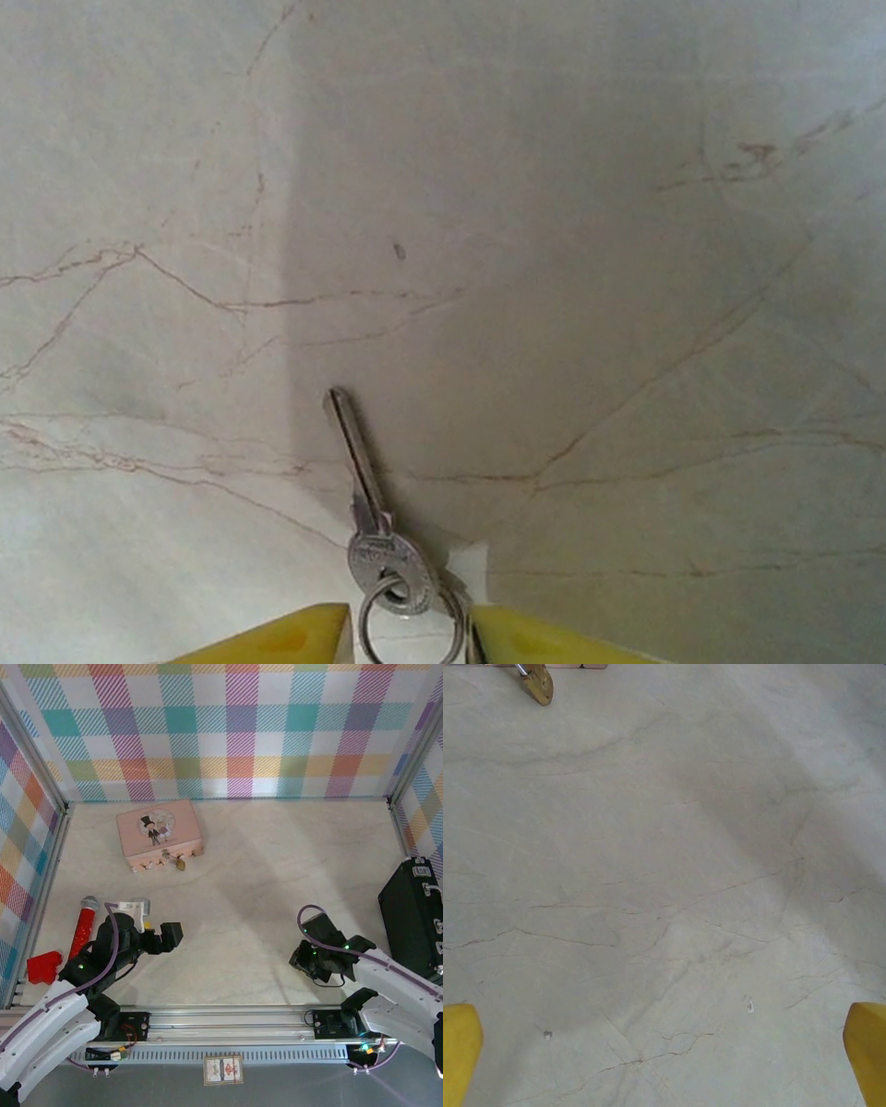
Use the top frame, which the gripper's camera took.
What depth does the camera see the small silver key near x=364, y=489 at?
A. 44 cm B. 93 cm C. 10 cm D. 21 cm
C

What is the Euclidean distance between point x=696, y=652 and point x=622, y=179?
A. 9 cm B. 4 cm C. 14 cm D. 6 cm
D

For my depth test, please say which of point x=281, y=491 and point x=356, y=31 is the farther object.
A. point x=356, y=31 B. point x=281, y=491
B

